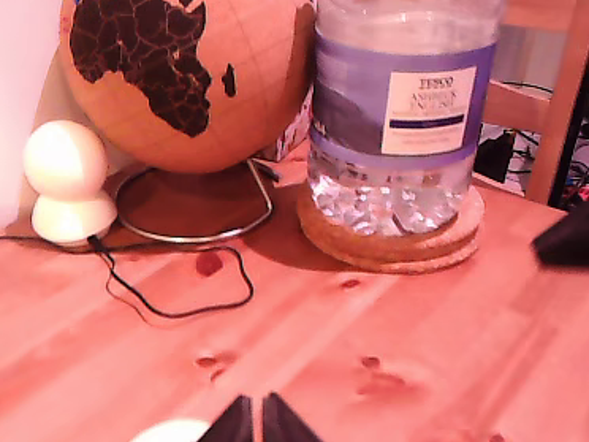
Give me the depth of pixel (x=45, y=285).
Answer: approximately 63.8 cm
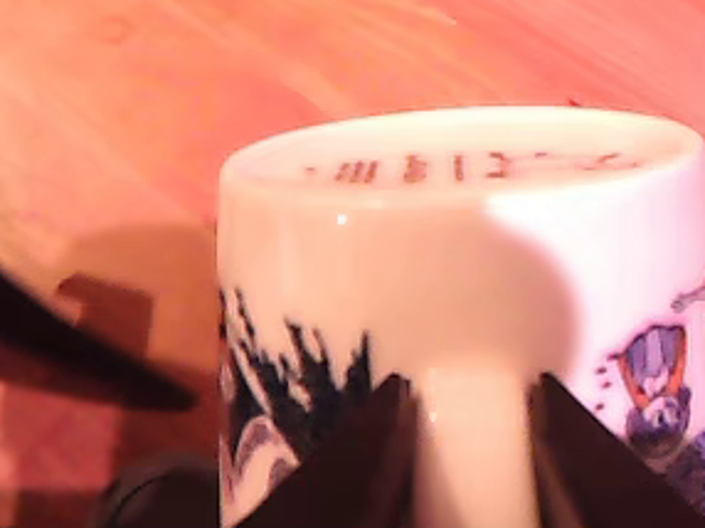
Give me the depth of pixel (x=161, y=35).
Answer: approximately 33.5 cm
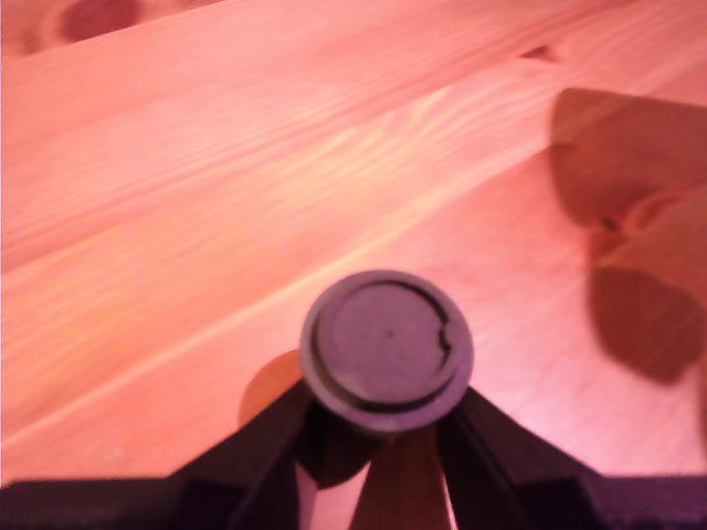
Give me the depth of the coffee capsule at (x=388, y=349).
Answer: approximately 10.2 cm
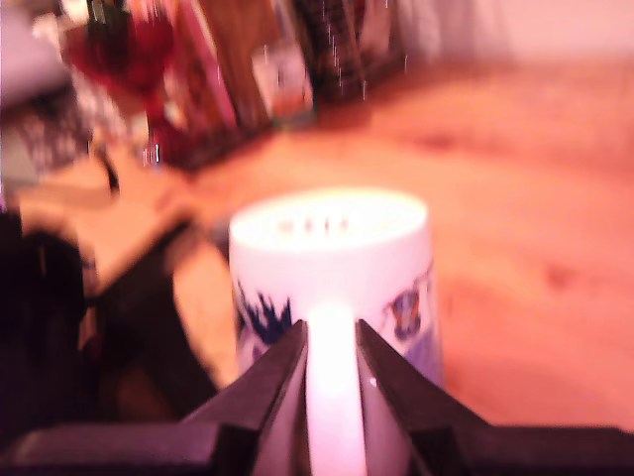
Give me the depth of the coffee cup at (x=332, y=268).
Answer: approximately 13.4 cm
